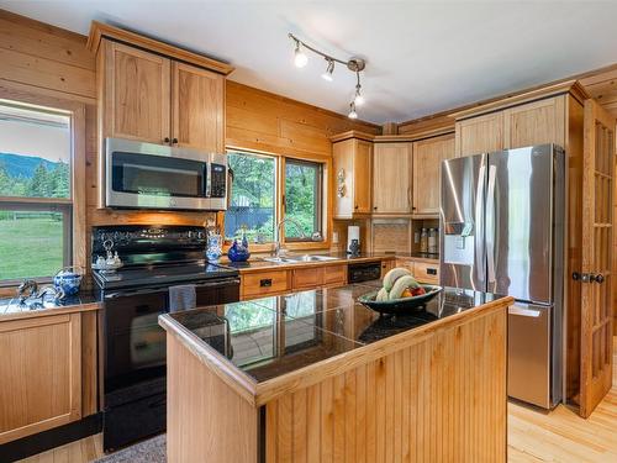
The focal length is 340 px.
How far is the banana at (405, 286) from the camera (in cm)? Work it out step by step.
Endpoints: (388, 299), (416, 280)
True size ≈ 13.0 cm
Size in the image = √((416 - 388)² + (299 - 280)²) = 34 px
Depth = focal length · true size / size in the image = 340 · 13.0 / 34 = 130.0 cm
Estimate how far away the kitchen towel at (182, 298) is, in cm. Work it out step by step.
Endpoints: (182, 284), (182, 311)
True size ≈ 15.5 cm
Size in the image = 311 - 284 = 27 px
Depth = focal length · true size / size in the image = 340 · 15.5 / 27 = 195.2 cm
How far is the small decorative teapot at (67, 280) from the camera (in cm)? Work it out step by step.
Endpoints: (67, 267), (67, 297)
True size ≈ 19.6 cm
Size in the image = 297 - 267 = 30 px
Depth = focal length · true size / size in the image = 340 · 19.6 / 30 = 222.1 cm
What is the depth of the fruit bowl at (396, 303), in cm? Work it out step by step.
Endpoints: (358, 301), (442, 288)
True size ≈ 30.9 cm
Size in the image = √((442 - 358)² + (301 - 288)²) = 85 px
Depth = focal length · true size / size in the image = 340 · 30.9 / 85 = 123.6 cm
